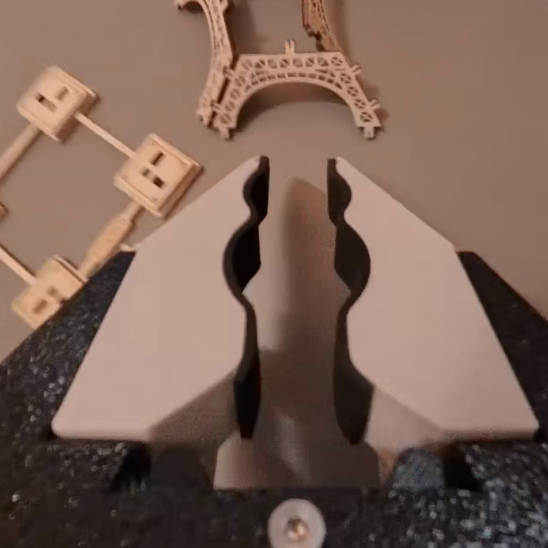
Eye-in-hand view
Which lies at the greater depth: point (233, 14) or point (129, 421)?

point (233, 14)

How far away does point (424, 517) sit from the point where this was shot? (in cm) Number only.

5.5

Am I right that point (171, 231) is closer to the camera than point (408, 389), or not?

Nope

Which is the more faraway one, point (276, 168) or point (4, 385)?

point (276, 168)

